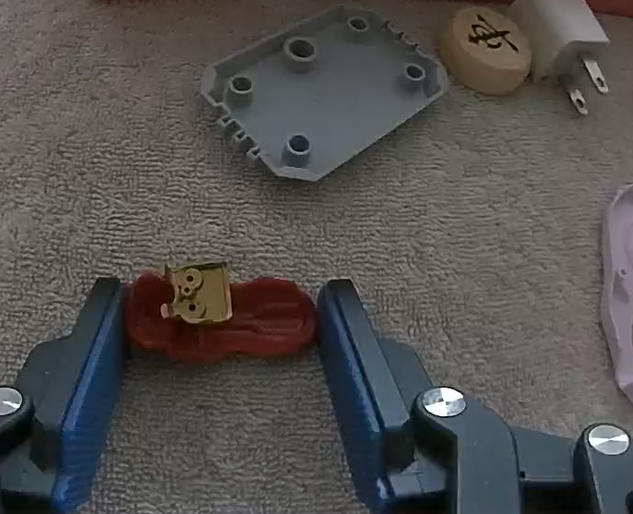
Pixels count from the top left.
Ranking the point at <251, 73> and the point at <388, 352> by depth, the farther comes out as the point at <251, 73>.
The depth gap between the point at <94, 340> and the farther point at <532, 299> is 5 cm.
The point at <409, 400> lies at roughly 9 cm from the camera.
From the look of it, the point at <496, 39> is 17 cm from the camera.
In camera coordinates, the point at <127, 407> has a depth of 11 cm.
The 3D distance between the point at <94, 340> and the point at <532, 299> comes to 11 cm.
